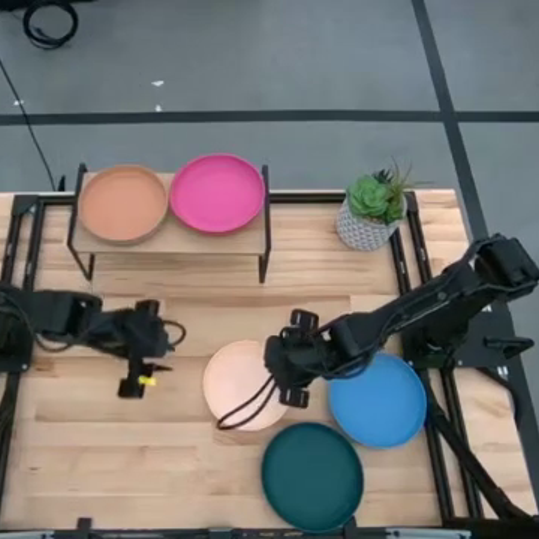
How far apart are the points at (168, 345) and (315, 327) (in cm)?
28.2
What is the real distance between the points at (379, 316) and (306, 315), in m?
0.205
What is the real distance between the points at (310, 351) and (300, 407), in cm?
15.0
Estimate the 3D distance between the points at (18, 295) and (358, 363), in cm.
52.6
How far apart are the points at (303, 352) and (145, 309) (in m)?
0.291
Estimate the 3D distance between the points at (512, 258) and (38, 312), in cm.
69.3
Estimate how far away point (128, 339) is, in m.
0.727
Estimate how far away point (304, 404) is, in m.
0.872
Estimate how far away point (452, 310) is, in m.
0.848
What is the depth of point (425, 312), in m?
0.681
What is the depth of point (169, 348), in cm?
91.2
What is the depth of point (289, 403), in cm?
86.2
